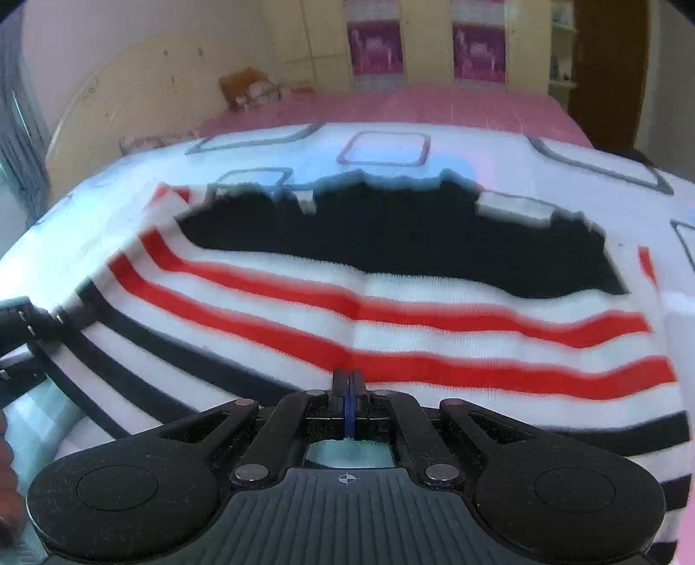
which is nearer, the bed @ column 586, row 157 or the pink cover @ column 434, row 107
The bed

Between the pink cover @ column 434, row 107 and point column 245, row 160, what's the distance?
1.16 metres

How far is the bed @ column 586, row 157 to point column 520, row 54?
2.06 metres

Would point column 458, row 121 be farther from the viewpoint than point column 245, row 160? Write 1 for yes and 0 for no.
1

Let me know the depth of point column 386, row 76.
1.93 metres

